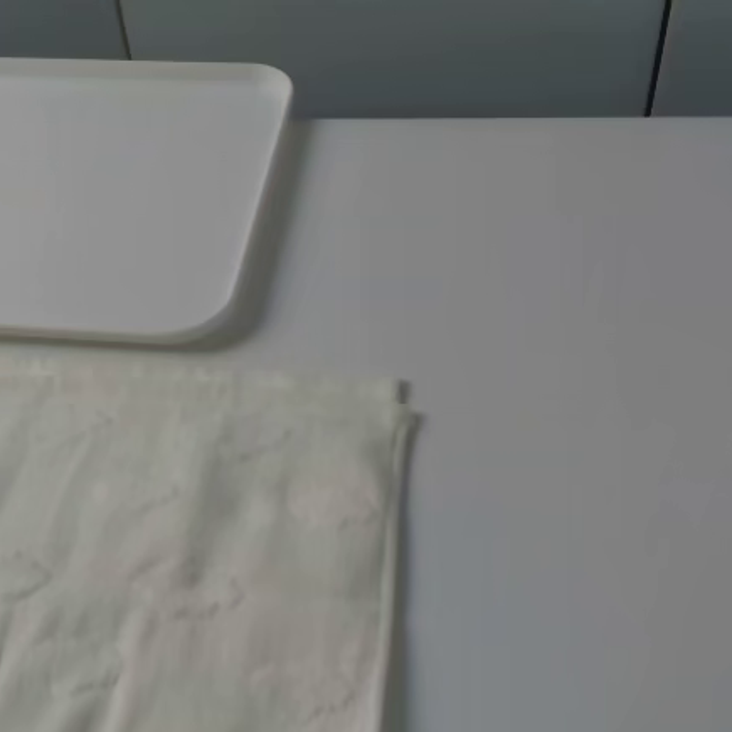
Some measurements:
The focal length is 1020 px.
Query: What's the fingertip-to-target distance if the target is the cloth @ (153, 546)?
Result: 329 millimetres
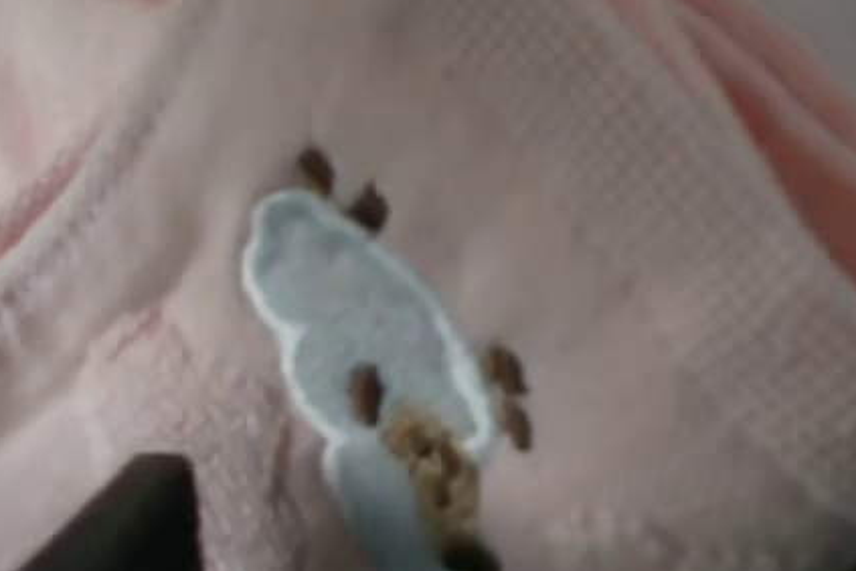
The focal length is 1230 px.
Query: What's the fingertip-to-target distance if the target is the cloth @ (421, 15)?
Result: 51 millimetres
